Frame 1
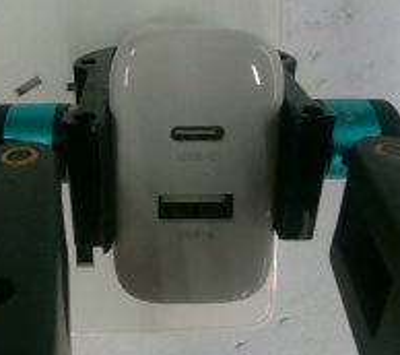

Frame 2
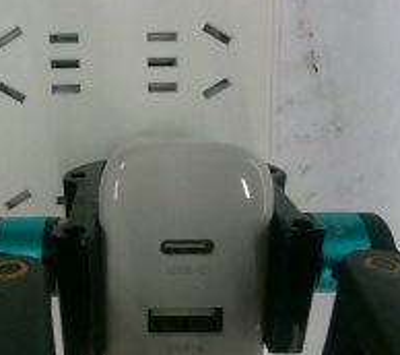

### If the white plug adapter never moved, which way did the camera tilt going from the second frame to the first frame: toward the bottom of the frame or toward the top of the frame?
toward the bottom of the frame

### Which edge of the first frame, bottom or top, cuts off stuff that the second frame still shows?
top

